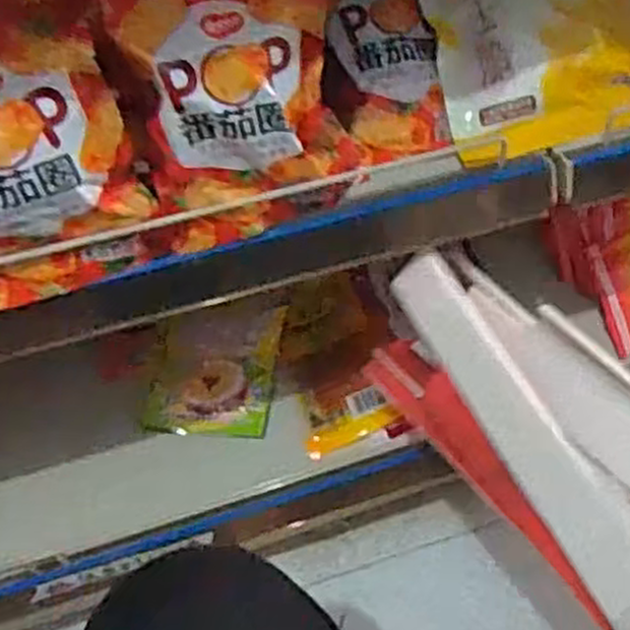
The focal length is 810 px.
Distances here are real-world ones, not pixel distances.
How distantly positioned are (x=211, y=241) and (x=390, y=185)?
12.6 centimetres

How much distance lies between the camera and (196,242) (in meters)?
0.540

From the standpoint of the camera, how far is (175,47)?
471 millimetres

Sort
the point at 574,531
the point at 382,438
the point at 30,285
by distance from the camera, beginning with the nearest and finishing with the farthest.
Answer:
the point at 574,531
the point at 30,285
the point at 382,438

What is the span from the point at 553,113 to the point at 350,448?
0.371m

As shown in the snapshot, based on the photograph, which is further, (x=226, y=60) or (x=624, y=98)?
(x=624, y=98)

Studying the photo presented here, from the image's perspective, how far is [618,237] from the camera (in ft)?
2.676

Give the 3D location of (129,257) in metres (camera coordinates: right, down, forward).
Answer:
(-0.114, -0.037, 0.541)

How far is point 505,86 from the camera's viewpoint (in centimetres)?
55.0

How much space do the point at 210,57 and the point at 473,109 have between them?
189 mm

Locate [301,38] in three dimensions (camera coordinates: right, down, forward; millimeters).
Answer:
(-6, -162, 475)

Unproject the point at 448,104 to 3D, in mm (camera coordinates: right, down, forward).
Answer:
(95, -149, 558)

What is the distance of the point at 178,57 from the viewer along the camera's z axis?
472 millimetres

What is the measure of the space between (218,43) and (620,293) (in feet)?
1.709

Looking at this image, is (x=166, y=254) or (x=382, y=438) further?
(x=382, y=438)

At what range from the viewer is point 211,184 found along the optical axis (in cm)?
51.8

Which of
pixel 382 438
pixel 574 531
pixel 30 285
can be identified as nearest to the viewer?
pixel 574 531

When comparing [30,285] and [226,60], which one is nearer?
[226,60]

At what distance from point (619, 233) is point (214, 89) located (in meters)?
0.511

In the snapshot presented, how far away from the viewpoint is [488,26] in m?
0.553

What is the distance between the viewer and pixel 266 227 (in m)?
0.548

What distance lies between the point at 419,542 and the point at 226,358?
290mm

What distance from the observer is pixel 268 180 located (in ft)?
1.724
